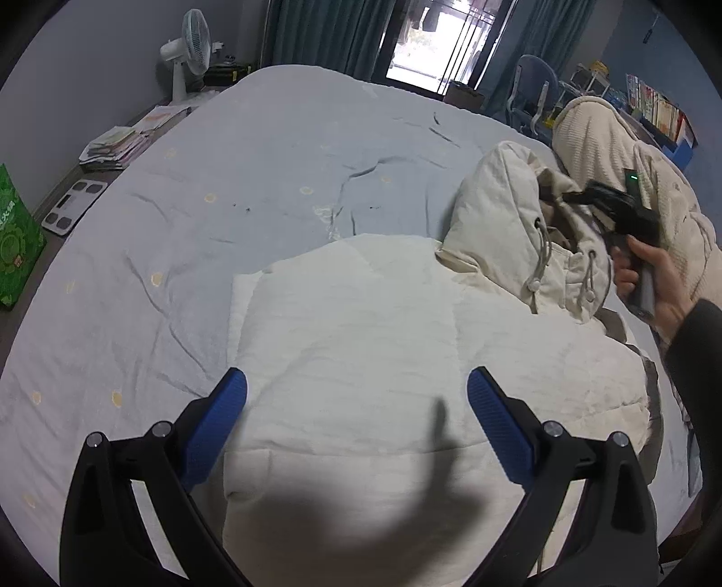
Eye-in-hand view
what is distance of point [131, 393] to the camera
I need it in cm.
14.4 cm.
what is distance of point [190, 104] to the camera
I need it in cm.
108.3 cm.
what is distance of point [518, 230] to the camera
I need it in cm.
24.9 cm.
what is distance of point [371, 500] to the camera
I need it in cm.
10.2 cm.
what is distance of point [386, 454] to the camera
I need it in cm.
11.8 cm.
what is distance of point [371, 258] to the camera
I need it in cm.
23.9 cm.
